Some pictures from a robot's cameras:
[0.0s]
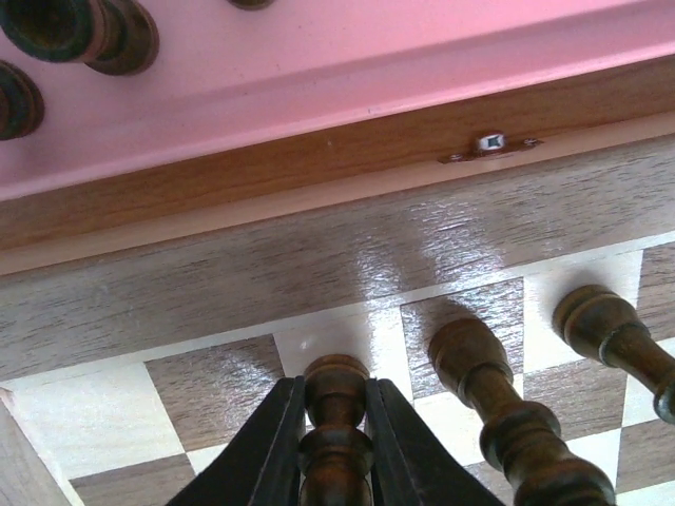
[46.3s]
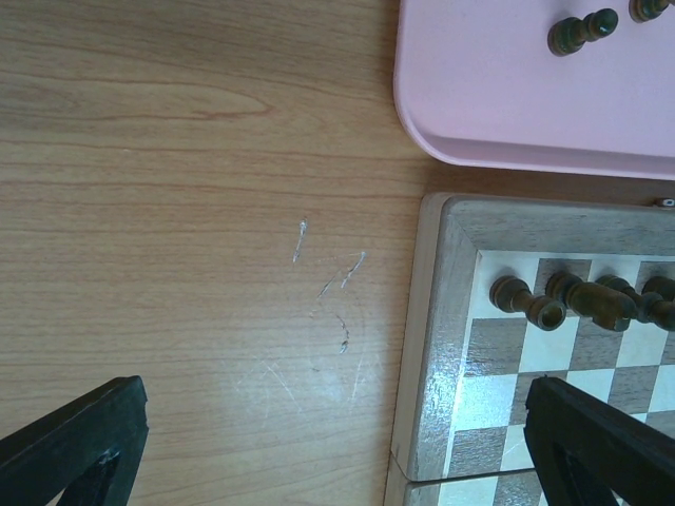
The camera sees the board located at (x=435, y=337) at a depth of 19.0 centimeters.
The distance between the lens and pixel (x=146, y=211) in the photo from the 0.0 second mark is 10.7 centimeters.
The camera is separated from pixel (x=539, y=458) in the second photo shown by 8.8 centimeters.
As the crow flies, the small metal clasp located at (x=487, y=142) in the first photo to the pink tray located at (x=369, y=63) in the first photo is 3.6 centimeters.
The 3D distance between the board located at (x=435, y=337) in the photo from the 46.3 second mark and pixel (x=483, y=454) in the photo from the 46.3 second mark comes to 7.6 centimeters.
